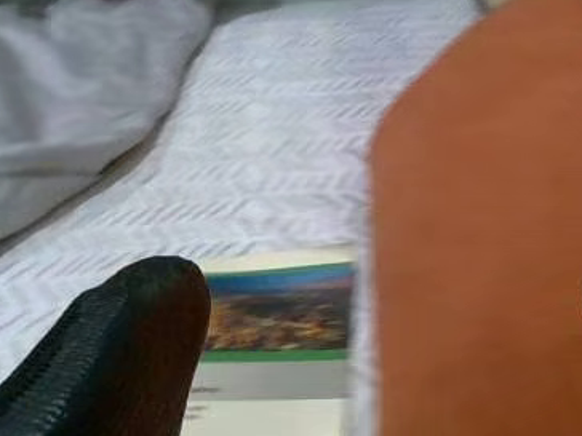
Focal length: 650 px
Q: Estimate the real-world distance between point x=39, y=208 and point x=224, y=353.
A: ~26.9 centimeters
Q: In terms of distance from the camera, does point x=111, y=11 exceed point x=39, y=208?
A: Yes
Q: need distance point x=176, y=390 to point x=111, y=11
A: Straight line: 99.1 centimeters.
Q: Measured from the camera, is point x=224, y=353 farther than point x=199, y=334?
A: Yes
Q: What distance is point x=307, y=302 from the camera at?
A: 48.0 centimeters or so.
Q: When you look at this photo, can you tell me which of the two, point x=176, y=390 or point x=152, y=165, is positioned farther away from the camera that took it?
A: Point x=152, y=165 is farther.
